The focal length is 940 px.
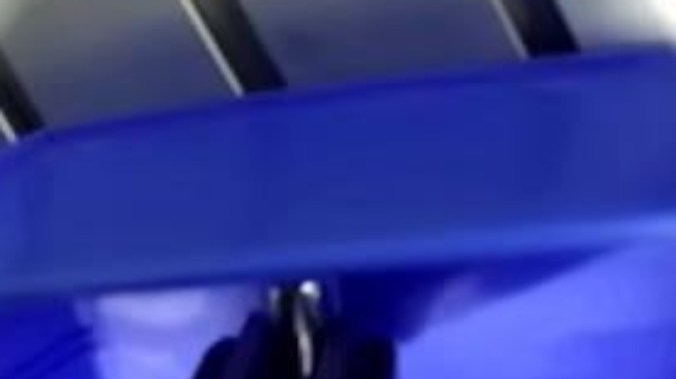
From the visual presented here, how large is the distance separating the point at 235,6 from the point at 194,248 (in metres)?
0.080

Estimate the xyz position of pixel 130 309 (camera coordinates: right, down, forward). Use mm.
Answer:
(-45, 25, 199)

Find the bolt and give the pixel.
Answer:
(301, 309)

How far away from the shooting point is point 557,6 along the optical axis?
0.160 meters

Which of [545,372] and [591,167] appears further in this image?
[545,372]

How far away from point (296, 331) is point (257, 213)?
2.56 inches

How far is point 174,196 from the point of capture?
0.126 metres

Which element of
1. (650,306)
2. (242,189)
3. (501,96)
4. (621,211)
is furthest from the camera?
(650,306)

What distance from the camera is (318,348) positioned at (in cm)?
16.8

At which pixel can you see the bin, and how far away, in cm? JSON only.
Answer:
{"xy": [394, 174], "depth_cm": 11.8}

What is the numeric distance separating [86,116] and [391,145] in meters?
0.080

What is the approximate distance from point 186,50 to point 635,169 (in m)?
0.097

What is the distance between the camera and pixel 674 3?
15.3 cm

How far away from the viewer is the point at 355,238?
100 mm

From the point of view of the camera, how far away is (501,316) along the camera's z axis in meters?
0.183

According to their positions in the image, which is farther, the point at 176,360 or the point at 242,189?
the point at 176,360

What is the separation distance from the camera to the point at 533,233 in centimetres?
9.6

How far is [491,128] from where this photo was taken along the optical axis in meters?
0.128

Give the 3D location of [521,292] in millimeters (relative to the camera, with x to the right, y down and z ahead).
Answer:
(36, 20, 180)
